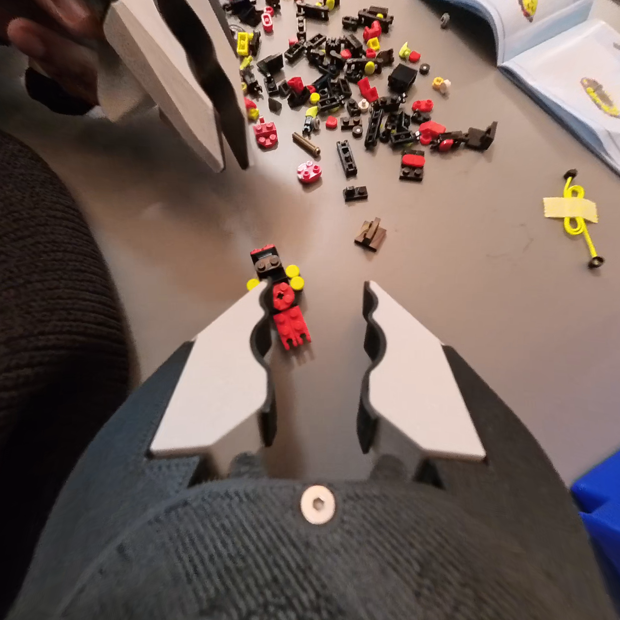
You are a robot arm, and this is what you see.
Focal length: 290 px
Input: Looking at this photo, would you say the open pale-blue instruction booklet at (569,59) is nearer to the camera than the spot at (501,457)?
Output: Nope.
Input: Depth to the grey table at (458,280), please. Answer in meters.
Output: 0.176 m.
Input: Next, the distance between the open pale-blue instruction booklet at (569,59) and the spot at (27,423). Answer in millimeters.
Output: 422 mm.
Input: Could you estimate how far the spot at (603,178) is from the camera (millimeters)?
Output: 193 mm.
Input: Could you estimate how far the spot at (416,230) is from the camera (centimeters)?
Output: 18.7 cm.
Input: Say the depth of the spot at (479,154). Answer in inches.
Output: 8.0 in.
